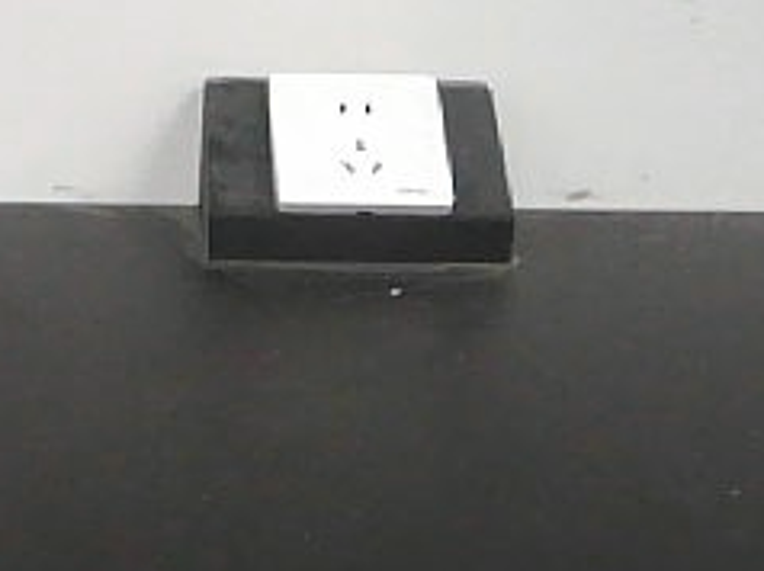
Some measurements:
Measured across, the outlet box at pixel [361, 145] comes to 8 cm.
